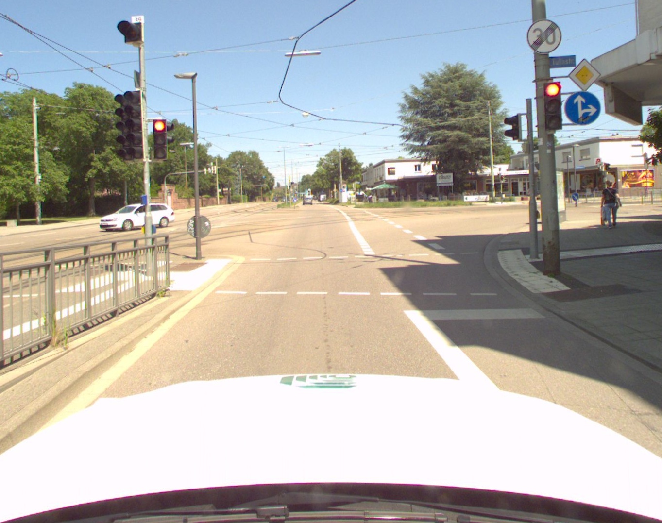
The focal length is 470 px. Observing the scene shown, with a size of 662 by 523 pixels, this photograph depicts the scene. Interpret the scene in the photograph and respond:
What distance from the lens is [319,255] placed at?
12248 mm

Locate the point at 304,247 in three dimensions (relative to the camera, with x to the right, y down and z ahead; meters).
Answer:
(-0.81, -0.42, 14.12)

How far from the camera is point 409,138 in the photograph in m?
65.0

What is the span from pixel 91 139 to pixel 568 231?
1876 inches

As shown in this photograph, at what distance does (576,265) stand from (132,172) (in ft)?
158

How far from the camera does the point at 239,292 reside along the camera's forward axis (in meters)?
7.80

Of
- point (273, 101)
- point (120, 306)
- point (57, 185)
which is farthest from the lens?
point (57, 185)

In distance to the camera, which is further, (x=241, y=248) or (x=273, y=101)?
(x=273, y=101)

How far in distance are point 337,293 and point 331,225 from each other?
1667 centimetres

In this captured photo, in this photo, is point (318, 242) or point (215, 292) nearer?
point (215, 292)

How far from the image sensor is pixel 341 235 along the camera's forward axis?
721 inches

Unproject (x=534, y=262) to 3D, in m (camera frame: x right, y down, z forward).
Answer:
(4.19, -0.01, 10.00)

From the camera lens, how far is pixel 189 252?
13.7m

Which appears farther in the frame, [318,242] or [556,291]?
[318,242]

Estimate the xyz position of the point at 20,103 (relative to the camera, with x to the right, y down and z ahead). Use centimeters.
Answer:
(-3160, -1567, 4484)

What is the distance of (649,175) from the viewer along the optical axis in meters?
44.9

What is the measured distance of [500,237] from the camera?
15.4 m

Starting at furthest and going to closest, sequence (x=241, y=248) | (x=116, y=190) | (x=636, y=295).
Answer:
(x=116, y=190), (x=241, y=248), (x=636, y=295)

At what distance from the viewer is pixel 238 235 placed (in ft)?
64.2

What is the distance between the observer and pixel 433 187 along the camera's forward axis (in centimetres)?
6854

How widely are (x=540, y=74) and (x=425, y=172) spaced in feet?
229

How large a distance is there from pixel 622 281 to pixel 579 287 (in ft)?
2.30

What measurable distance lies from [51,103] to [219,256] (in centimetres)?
4663
